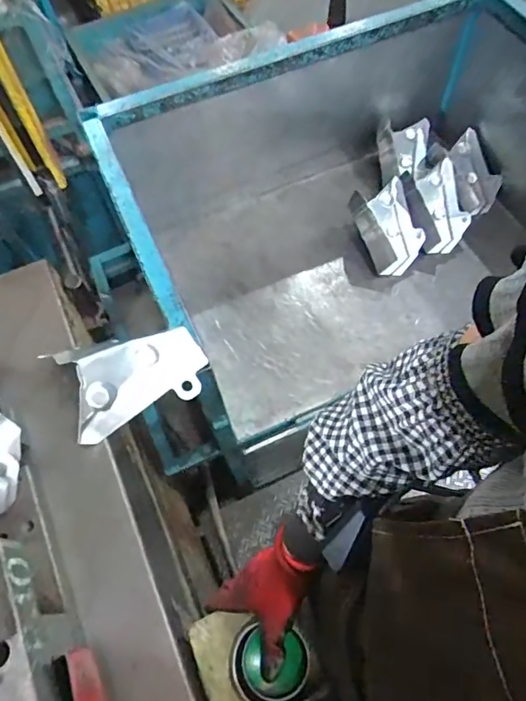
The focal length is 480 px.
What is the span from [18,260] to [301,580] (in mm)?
1660

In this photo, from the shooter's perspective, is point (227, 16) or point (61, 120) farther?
point (227, 16)

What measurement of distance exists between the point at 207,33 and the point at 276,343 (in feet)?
6.419

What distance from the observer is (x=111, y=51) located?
2.234 metres

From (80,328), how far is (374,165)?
1.040 meters

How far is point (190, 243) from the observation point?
131.6 cm

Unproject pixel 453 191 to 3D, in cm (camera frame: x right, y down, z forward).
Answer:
(48.6, -40.6, 123.6)

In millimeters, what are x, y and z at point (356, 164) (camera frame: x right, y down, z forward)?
(266, -532, 1385)

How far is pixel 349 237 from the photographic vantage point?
127.7 centimetres

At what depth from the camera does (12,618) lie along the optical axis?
0.404m

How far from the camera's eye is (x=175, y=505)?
1.168m

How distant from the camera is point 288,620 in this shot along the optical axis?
1.599ft

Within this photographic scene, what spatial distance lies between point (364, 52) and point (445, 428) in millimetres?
1094

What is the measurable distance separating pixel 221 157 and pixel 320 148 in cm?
30.8

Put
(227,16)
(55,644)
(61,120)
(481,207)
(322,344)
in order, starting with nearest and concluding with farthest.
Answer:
(55,644) < (322,344) < (481,207) < (61,120) < (227,16)

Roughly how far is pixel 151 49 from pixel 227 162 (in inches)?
56.15

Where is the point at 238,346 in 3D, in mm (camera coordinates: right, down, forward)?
(-60, -10, 1175)

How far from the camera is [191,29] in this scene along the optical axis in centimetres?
237.5

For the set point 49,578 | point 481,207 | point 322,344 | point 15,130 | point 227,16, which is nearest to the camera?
point 49,578

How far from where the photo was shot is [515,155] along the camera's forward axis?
4.160 feet

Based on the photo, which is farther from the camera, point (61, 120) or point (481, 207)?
point (61, 120)

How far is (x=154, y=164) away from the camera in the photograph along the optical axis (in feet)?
4.050
